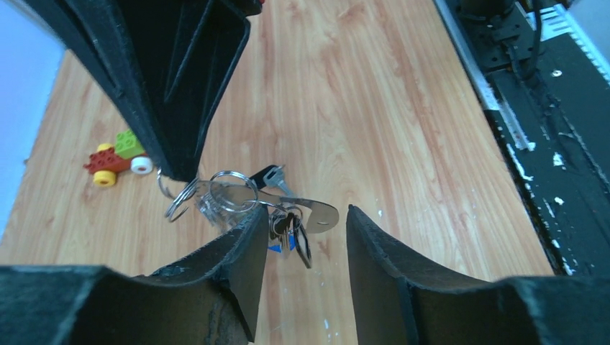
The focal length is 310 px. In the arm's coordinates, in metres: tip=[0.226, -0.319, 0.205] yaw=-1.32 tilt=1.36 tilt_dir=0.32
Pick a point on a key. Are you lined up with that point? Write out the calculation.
Key: pixel (274, 180)
Going straight down, the gripper lands at: (366, 273)
Gap right in the image ≈ -0.104 m
Gap up in the image ≈ 0.114 m
Image right, in the arm's axes = (cos(yaw), sin(yaw)) = (cos(-1.32), sin(-1.32)) = (0.248, -0.969)
Image up, in the arm's axes = (-sin(yaw), cos(yaw)) = (0.969, 0.248)
Move = gap right × image right + gap up × image up = -0.104 × (0.248, -0.969) + 0.114 × (0.969, 0.248) = (0.085, 0.129) m
Target = tip + move = (0.226, -0.319) + (0.085, 0.129) = (0.311, -0.190) m
Length of the move = √(0.085² + 0.129²) = 0.154 m
Lined up (within 0.02 m)? 0.154 ≥ 0.02, so no
